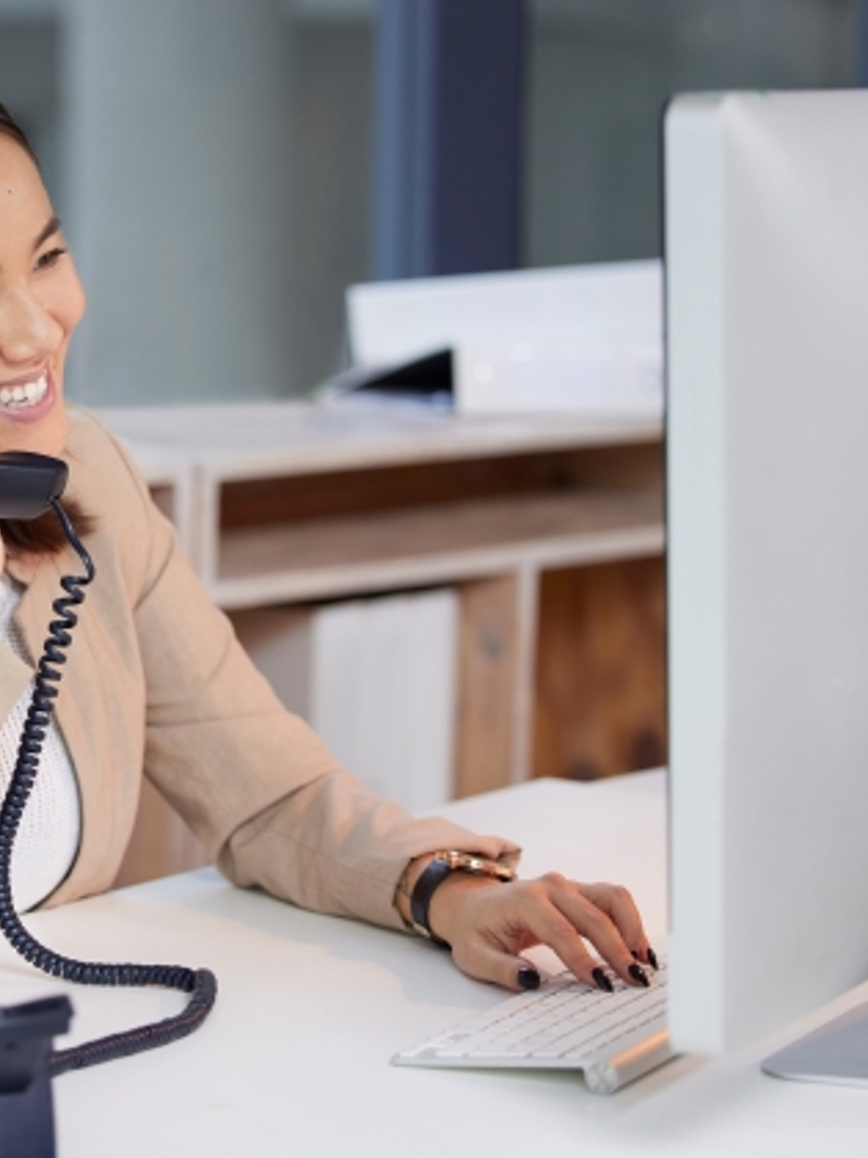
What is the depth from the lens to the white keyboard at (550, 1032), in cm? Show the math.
Opposite edges: (391, 1060), (667, 1030)
Real size across the view ≈ 14.7 cm
Size in pixels = sqrt((667 - 391)^2 + (1060 - 1030)^2) = 278 px
Focal length ≈ 3540 px
Distance from the camera = focal length * real size / size in pixels = 3540 * 14.7 / 278 = 187.2 cm
